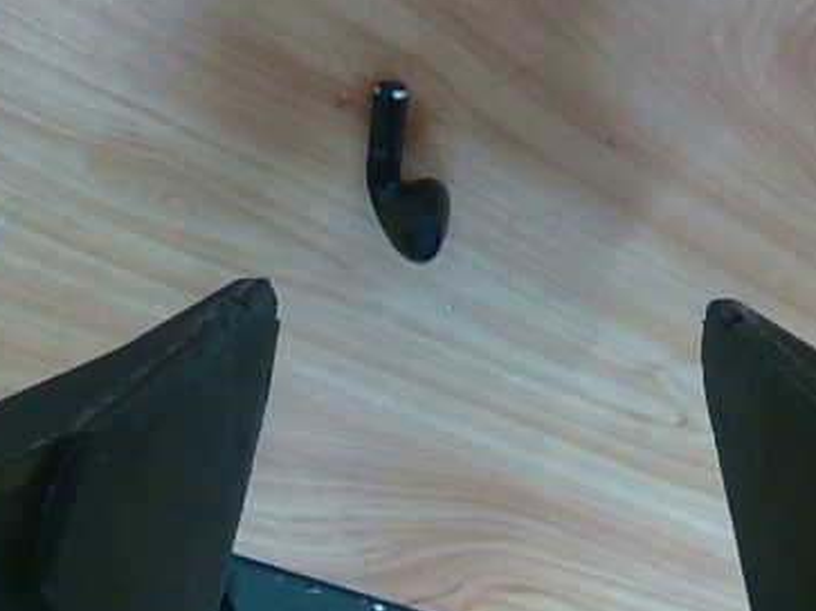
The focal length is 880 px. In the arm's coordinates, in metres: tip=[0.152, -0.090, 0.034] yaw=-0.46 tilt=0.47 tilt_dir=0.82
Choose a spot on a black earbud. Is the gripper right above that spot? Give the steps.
Black earbud: at (394, 185)
Where the gripper would land: (465, 244)
Error right in the picture ≈ -0.013 m
Error up in the picture ≈ 0.015 m
Picture right, in the arm's axes = (cos(yaw), sin(yaw)) = (cos(-0.46), sin(-0.46)) = (0.896, -0.444)
Picture up, in the arm's axes = (-sin(yaw), cos(yaw)) = (0.444, 0.896)
Move = error right × picture right + error up × picture up = -0.013 × (0.896, -0.444) + 0.015 × (0.444, 0.896) = (-0.005, 0.019) m
New position = tip + move = (0.152, -0.090) + (-0.005, 0.019) = (0.147, -0.071) m
Length of the move = √((-0.005)² + 0.019²) = 0.01965 m
Lined up (within 0.02 m)? 0.01965 < 0.02, so yes
